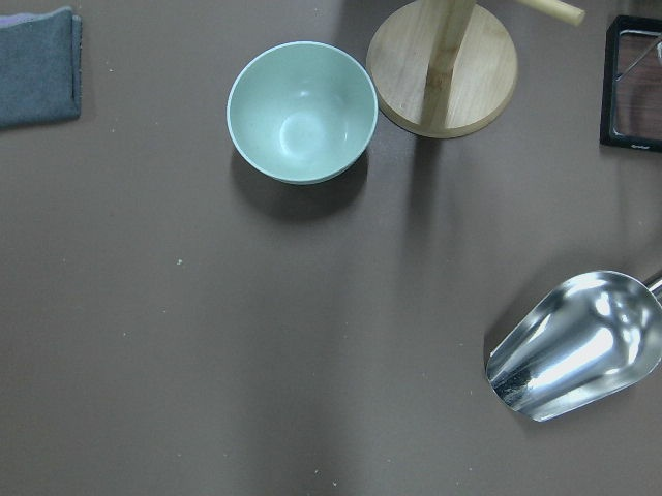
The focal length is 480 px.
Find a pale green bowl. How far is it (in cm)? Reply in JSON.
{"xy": [301, 113], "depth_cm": 47.2}
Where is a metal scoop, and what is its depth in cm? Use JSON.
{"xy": [579, 346], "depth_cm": 41.2}
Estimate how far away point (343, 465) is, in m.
0.418
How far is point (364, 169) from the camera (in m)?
0.468
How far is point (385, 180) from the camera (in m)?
0.465
